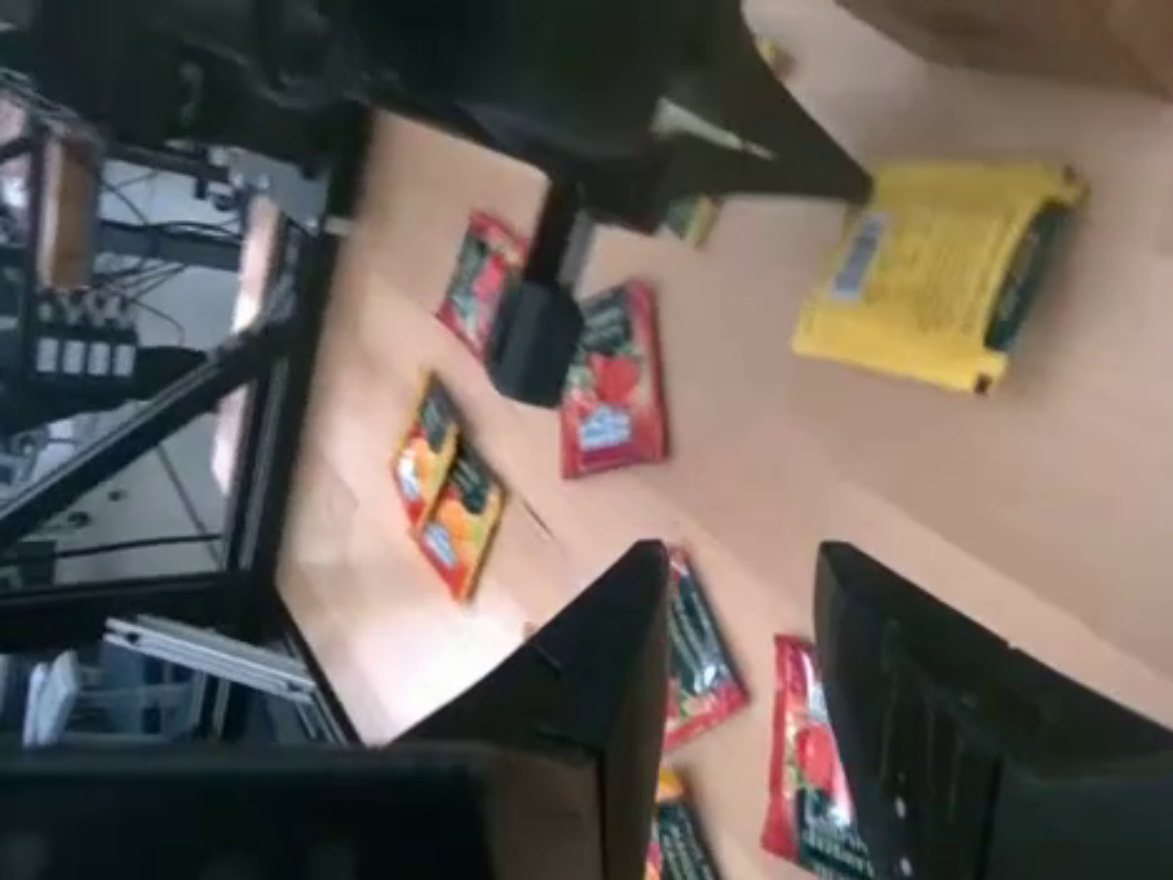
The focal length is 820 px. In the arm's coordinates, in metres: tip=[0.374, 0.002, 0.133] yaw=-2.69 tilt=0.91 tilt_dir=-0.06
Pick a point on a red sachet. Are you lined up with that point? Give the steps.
Red sachet: at (615, 417)
Going straight down, the gripper lands at: (1134, 536)
Offset right in the image: about -0.195 m
Offset up in the image: about 0.039 m
Image right, in the arm's axes = (cos(yaw), sin(yaw)) = (cos(-2.69), sin(-2.69)) = (-0.900, -0.436)
Image up, in the arm's axes = (-sin(yaw), cos(yaw)) = (0.436, -0.900)
Move = offset right * image right + offset up * image up = -0.195 * (-0.900, -0.436) + 0.039 * (0.436, -0.900) = (0.193, 0.050) m
Goal = tip + move = (0.374, 0.002) + (0.193, 0.050) = (0.567, 0.052) m
Distance to move = sqrt(0.193^2 + 0.050^2) = 0.199 m
Lined up (within 0.02 m)? 0.199 >= 0.02, so no
